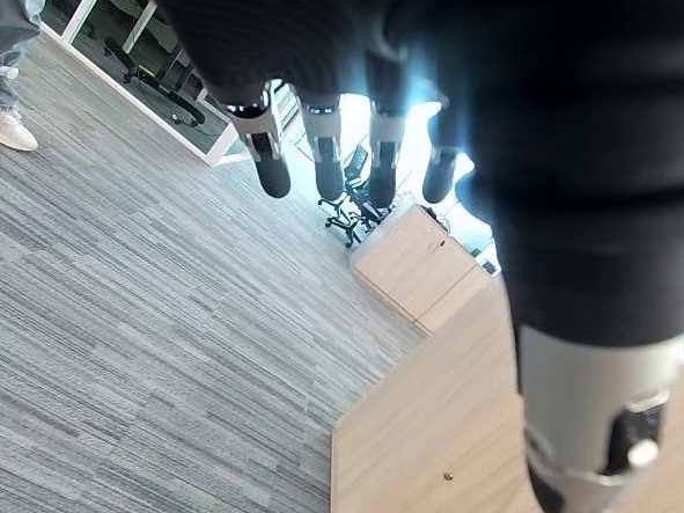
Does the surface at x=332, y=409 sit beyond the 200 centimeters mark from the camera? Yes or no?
no
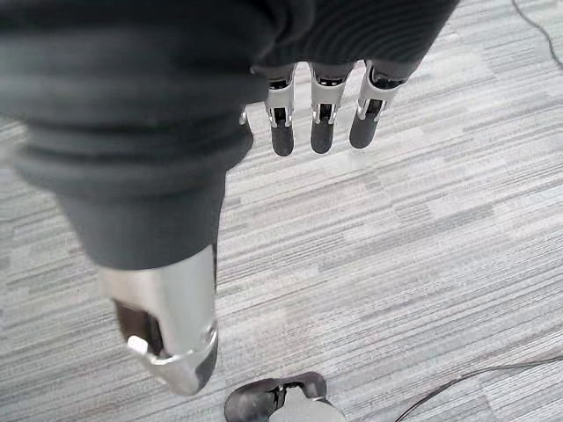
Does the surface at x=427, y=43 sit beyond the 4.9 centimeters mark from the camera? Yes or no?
yes
